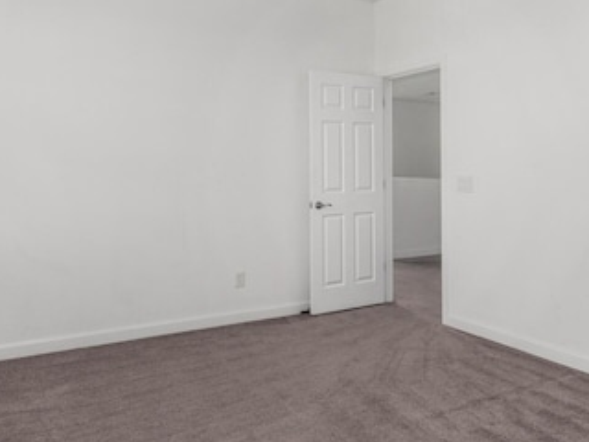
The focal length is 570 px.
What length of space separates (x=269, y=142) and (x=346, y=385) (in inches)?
86.8

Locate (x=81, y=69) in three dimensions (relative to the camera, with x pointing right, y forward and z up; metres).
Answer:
(-1.50, 3.97, 1.08)

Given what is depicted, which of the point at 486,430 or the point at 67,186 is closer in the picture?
the point at 486,430

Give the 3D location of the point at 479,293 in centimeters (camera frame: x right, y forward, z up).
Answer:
(140, 429, -54)

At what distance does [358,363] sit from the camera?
370 centimetres

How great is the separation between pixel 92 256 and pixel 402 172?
19.3 feet

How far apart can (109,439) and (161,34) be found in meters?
2.85

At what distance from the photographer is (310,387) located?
3.33 metres

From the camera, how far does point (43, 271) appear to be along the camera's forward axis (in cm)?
396

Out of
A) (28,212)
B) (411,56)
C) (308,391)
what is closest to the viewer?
(308,391)

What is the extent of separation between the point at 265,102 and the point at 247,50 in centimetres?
45

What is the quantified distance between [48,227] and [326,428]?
2.36 meters

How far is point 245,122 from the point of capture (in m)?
4.64

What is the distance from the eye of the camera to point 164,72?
4276 mm

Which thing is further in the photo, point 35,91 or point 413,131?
point 413,131

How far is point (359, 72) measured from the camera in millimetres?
5164

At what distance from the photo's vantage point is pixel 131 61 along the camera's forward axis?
4.14 metres

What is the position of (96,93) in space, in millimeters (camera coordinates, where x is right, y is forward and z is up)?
(-1411, 4039, 924)

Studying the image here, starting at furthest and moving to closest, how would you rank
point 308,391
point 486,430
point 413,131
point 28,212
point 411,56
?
1. point 413,131
2. point 411,56
3. point 28,212
4. point 308,391
5. point 486,430

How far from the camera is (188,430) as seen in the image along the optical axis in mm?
2836

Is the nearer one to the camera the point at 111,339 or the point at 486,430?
the point at 486,430

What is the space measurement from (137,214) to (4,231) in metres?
0.86

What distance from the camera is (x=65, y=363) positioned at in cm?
380
